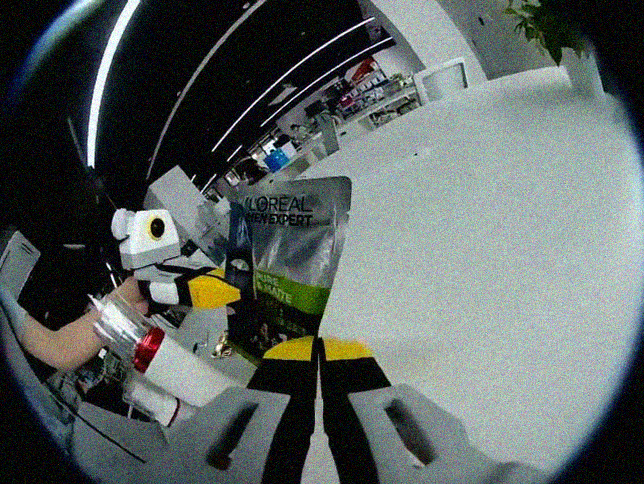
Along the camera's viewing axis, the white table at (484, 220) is 0.16 m out.
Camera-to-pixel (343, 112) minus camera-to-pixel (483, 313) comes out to 4.09 m.
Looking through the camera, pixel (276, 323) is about 0.14 m away.
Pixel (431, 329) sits 0.13 m from the camera.
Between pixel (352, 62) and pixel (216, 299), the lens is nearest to pixel (216, 299).
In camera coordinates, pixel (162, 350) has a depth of 0.10 m.
